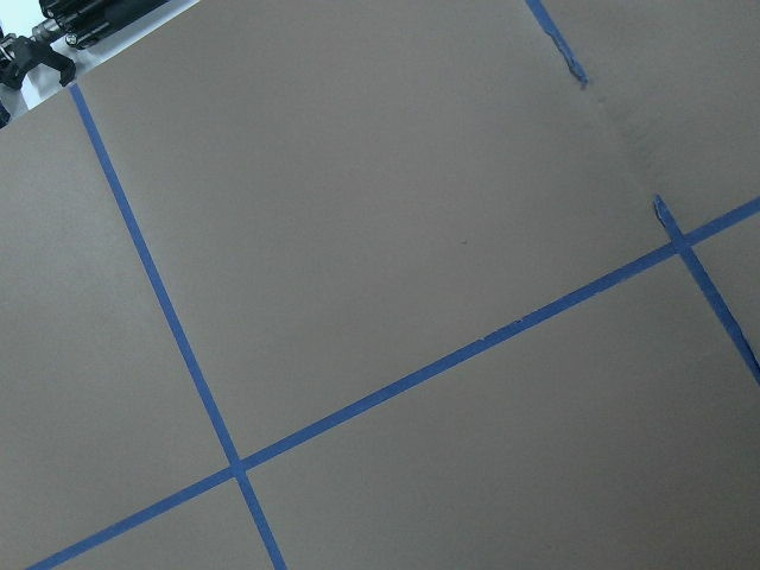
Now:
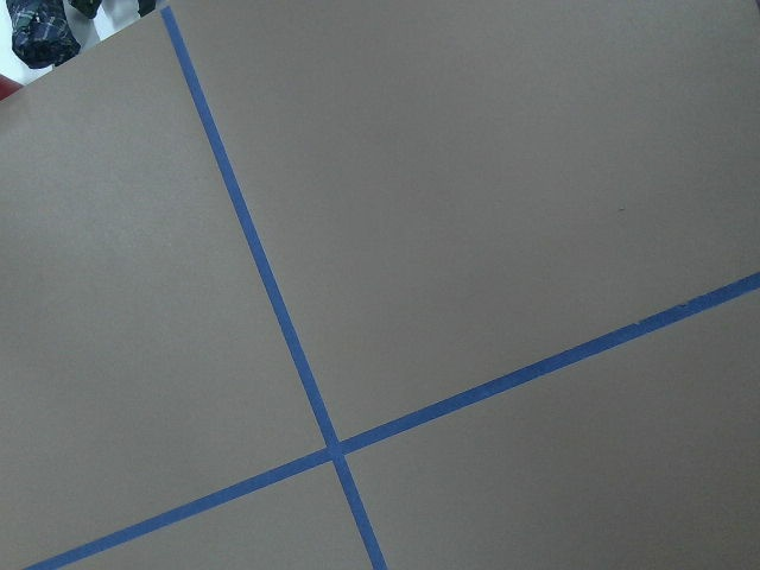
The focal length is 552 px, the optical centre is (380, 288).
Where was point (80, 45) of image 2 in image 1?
[9, 114]
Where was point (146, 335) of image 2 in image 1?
[69, 376]
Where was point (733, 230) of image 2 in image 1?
[556, 255]
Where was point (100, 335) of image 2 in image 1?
[29, 379]
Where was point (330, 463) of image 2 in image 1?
[233, 480]
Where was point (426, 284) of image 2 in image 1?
[308, 316]
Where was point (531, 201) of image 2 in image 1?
[390, 239]
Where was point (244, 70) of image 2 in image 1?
[143, 137]
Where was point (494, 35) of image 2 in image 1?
[353, 98]
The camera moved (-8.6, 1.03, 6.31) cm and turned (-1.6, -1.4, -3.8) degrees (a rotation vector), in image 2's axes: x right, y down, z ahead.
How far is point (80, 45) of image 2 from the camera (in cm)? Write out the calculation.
Same point in image 1: (9, 114)
Lens distortion: small
Without the rotation = (9, 114) rotated by (1.6, 1.4, 3.8) degrees = (37, 76)
Shift in x = 37 - 80 = -43 px
Pixels from centre = 37 - 380 = -343 px
Depth = (focal length * move right - pixels from centre * move ahead) / shift = (552 * (-8.6) - (-343) * 6.31) / (-43) = (-4747.2 - (-2164.33)) / (-43) = -2582.87 / (-43) = 60.1 cm
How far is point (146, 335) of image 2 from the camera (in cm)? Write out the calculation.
Same point in image 1: (69, 376)
Lens distortion: small
Without the rotation = (69, 376) rotated by (1.6, 1.4, 3.8) degrees = (83, 339)
Shift in x = 83 - 146 = -63 px
Pixels from centre = 83 - 380 = -297 px
Depth = (focal length * move right - pixels from centre * move ahead) / shift = (552 * (-8.6) - (-297) * 6.31) / (-63) = (-4747.2 - (-1874.07)) / (-63) = -2873.13 / (-63) = 45.6 cm
